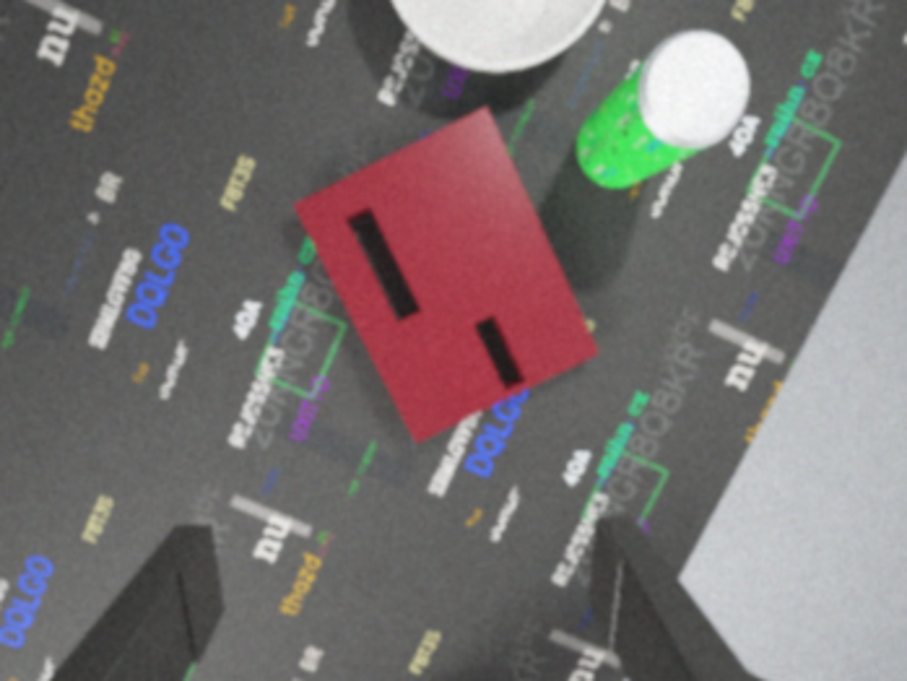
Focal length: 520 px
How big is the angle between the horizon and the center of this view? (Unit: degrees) 83 degrees.
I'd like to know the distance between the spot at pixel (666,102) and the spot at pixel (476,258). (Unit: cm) 16.2 cm.
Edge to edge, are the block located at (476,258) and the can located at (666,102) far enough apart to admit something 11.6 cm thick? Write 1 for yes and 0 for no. 0
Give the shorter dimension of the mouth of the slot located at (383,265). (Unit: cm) 2.2 cm.
